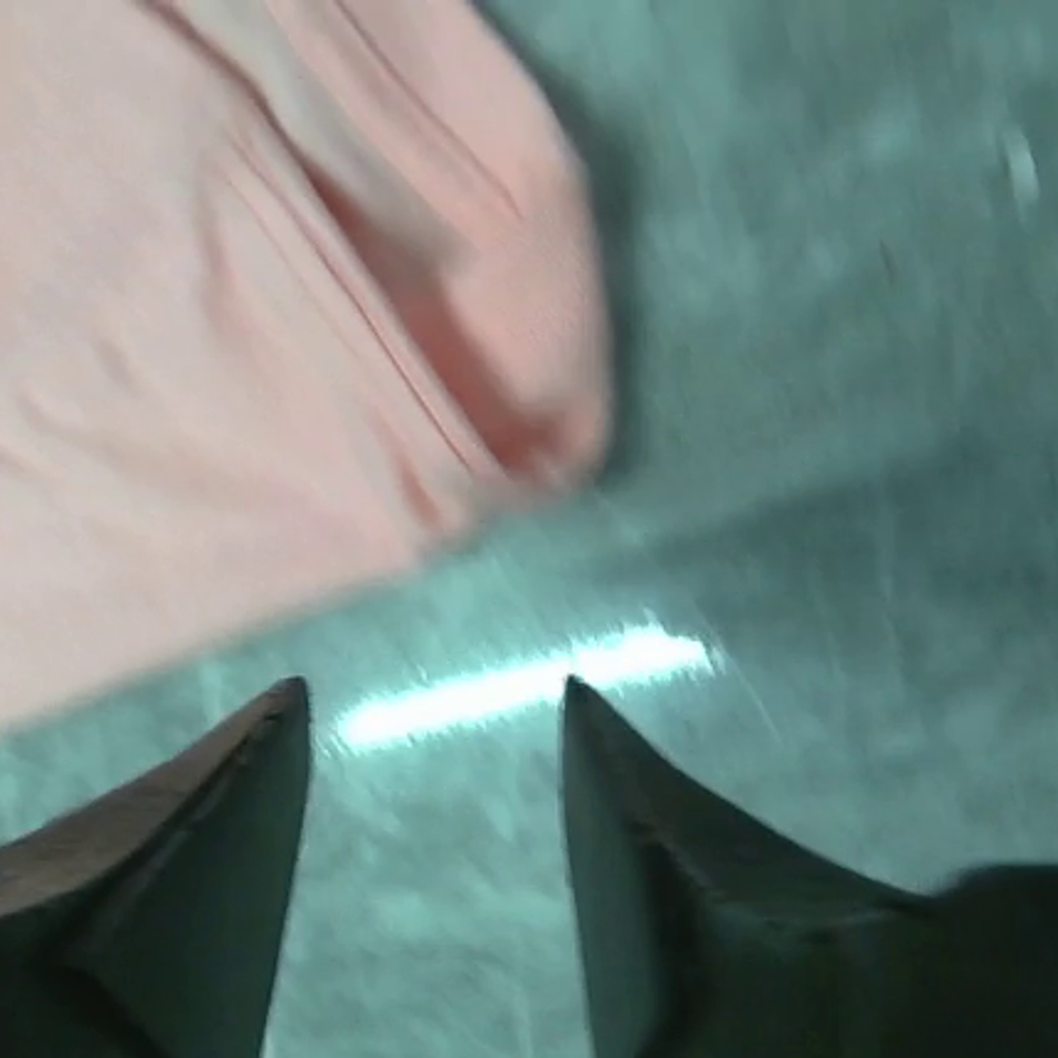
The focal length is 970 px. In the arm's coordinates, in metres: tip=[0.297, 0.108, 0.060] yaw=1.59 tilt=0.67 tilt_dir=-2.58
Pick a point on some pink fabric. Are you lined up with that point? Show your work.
Pink fabric: at (119, 326)
Going straight down, the gripper lands at: (537, 609)
Error right in the image ≈ -0.095 m
Error up in the image ≈ 0.053 m
Image right, in the arm's axes = (cos(yaw), sin(yaw)) = (cos(1.59), sin(1.59)) = (-0.019, 1.000)
Image up, in the arm's axes = (-sin(yaw), cos(yaw)) = (-1.000, -0.019)
Move = error right * image right + error up * image up = -0.095 * (-0.019, 1.000) + 0.053 * (-1.000, -0.019) = (-0.051, -0.096) m
New position = tip + move = (0.297, 0.108) + (-0.051, -0.096) = (0.246, 0.012) m
Distance to move = sqrt((-0.051)^2 + (-0.096)^2) = 0.109 m
Lined up (within 0.02 m)? 0.109 >= 0.02, so no
